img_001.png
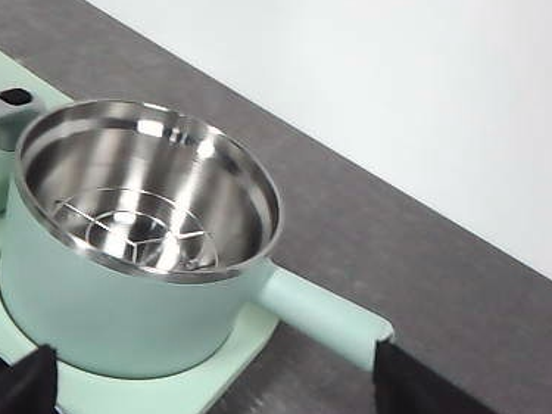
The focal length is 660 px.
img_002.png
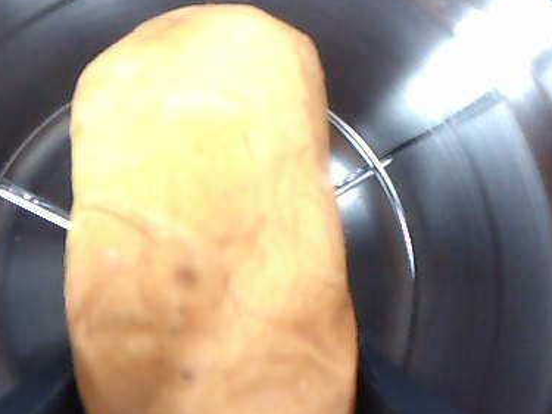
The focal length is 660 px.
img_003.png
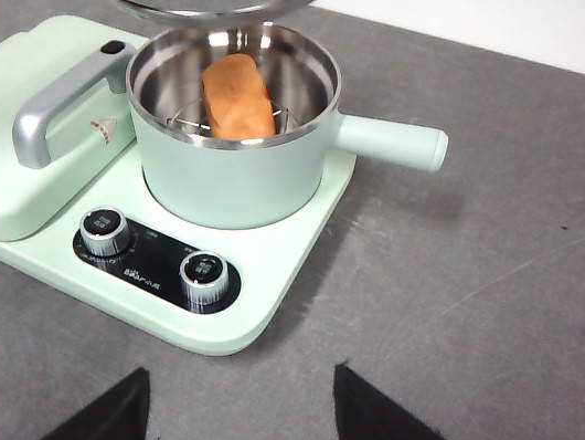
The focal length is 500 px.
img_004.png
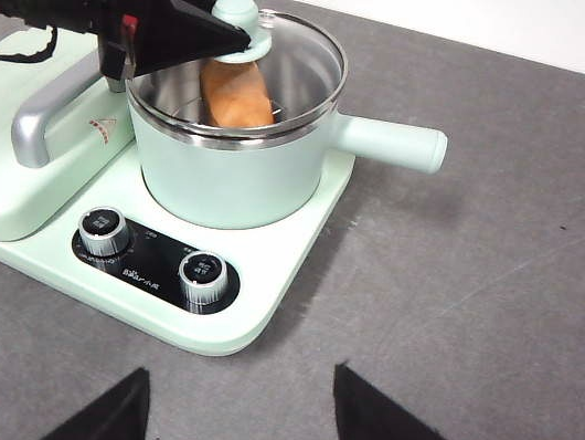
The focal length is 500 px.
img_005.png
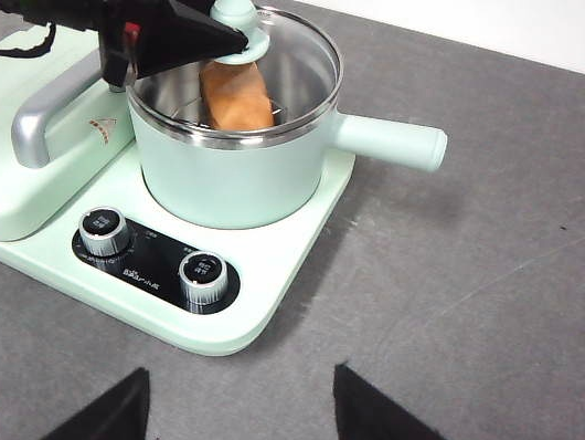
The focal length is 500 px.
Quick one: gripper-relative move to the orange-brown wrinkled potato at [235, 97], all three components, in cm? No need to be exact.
The fingertips need to go 0 centimetres left, 5 centimetres up and 27 centimetres forward.
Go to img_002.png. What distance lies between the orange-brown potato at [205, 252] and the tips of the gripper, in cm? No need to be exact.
The gap is 4 centimetres.
